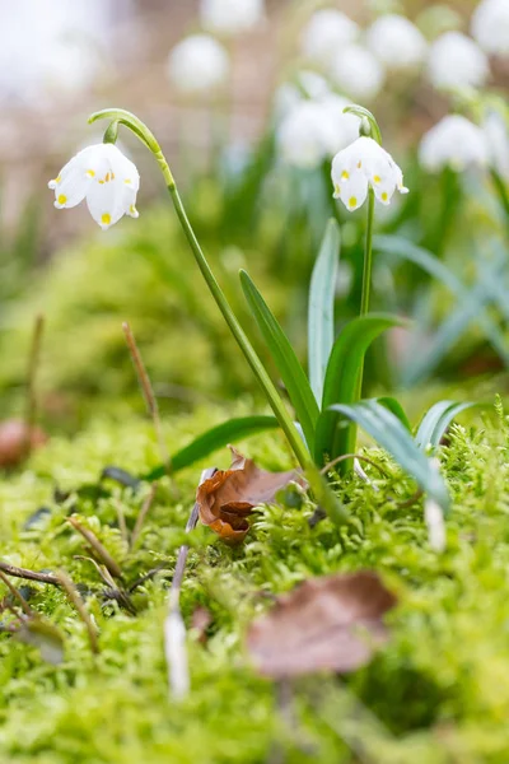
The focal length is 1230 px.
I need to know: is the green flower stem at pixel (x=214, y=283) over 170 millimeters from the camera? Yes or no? yes
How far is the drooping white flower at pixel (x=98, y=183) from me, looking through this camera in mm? Estimated at 349 millimeters.
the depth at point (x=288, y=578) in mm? Close to 318 millimeters.
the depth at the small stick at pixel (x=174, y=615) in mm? About 305 millimeters.
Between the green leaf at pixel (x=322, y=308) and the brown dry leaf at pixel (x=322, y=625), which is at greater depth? That's the green leaf.
